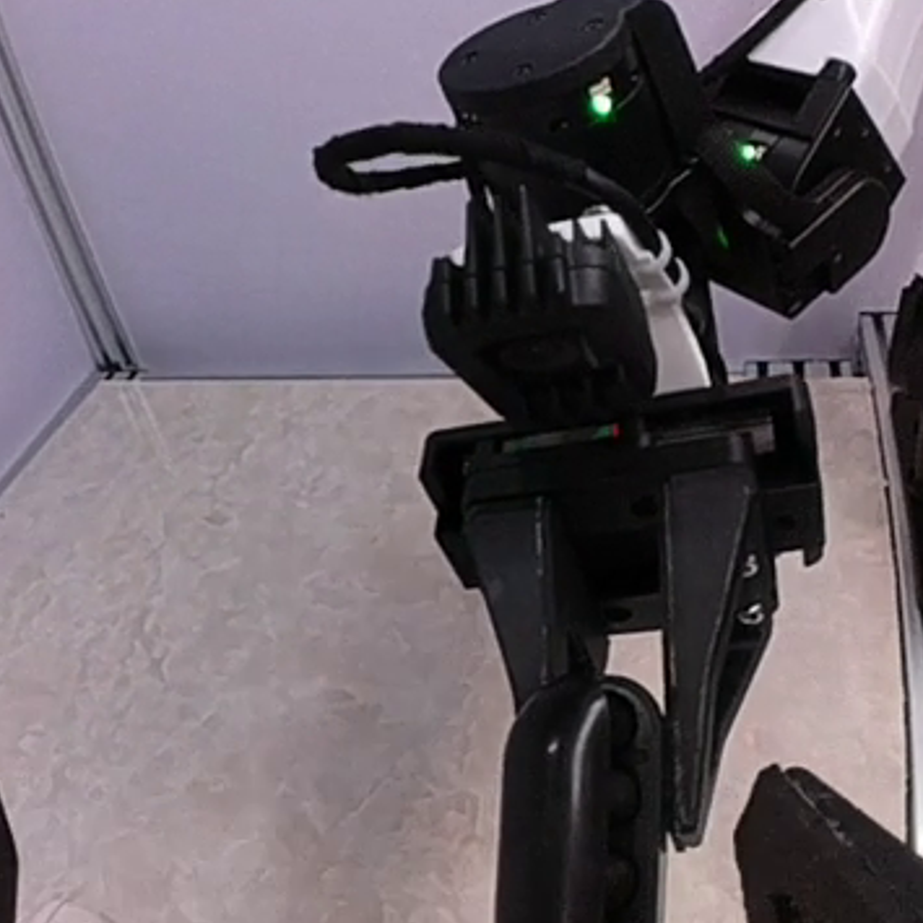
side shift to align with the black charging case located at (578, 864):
Right by 3.7 cm
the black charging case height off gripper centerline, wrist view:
Down by 5.2 cm
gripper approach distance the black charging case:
2.9 cm
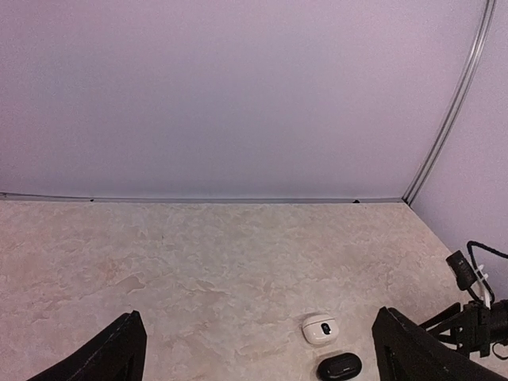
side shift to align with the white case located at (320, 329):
Right by 9.1 cm
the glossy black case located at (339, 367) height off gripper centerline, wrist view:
Down by 25.4 cm
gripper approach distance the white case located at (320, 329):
17.1 cm
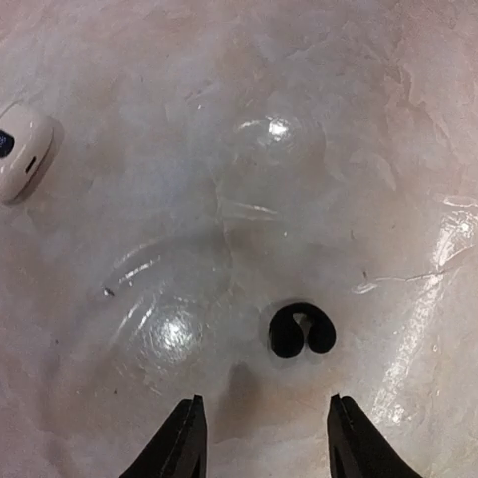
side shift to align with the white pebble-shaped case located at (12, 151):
Left by 12.0 cm
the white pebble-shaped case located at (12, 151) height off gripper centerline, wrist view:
Up by 6.5 cm
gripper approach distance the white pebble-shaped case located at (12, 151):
7.8 cm
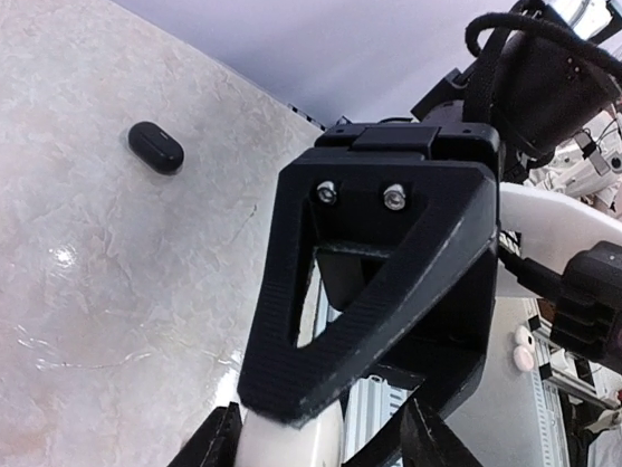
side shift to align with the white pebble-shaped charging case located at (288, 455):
Left by 0.7 cm
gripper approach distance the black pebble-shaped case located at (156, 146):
30.7 cm
